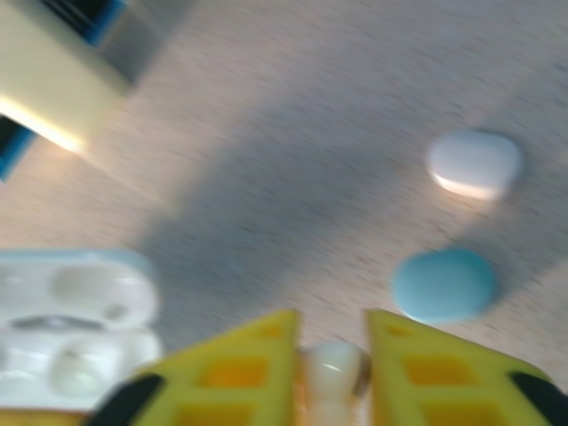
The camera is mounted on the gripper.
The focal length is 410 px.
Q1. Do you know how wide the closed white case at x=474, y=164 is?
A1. About 5.9 centimetres.

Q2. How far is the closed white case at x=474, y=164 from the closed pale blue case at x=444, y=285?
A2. About 8.1 centimetres.

